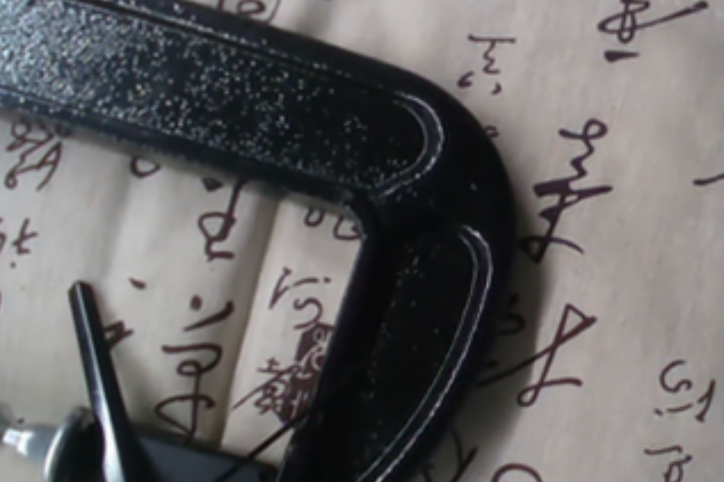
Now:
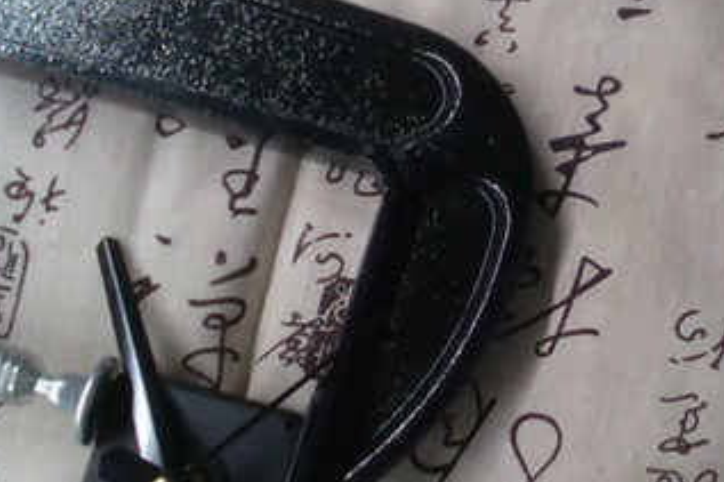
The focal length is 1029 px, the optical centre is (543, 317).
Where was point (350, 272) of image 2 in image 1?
[328, 318]
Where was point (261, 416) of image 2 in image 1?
[235, 469]
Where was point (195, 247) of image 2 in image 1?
[169, 292]
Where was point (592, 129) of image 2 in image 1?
[578, 173]
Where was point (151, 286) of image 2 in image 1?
[124, 332]
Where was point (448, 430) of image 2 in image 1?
[427, 481]
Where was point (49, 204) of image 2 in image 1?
[20, 246]
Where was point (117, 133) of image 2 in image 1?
[91, 174]
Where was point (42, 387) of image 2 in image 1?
[10, 437]
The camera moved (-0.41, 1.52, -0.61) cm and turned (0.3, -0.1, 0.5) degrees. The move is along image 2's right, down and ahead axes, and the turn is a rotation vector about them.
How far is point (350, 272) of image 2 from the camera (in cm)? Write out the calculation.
Same point in image 1: (328, 318)
Lens distortion: small
Corrected for the turn = (328, 318) rotated by (-0.3, 0.1, -0.5) degrees = (330, 325)
Shift in y = 325 - 272 = 53 px
Pixels from centre = 325 - 317 = 8 px
Depth = (focal length * move down - pixels from centre * move ahead) / shift = (1029 * 1.52 - 8 * (-0.61)) / 53 = (1564.08 - (-4.88)) / 53 = 1568.96 / 53 = 29.6 cm
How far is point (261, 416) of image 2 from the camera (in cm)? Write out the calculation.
Same point in image 1: (235, 469)
Lens distortion: small
Corrected for the turn = (235, 469) rotated by (-0.3, 0.1, -0.5) degrees = (238, 477)
Shift in y = 477 - 416 = 61 px
Pixels from centre = 477 - 317 = 160 px
Depth = (focal length * move down - pixels from centre * move ahead) / shift = (1029 * 1.52 - 160 * (-0.61)) / 61 = (1564.08 - (-97.6)) / 61 = 1661.68 / 61 = 27.2 cm
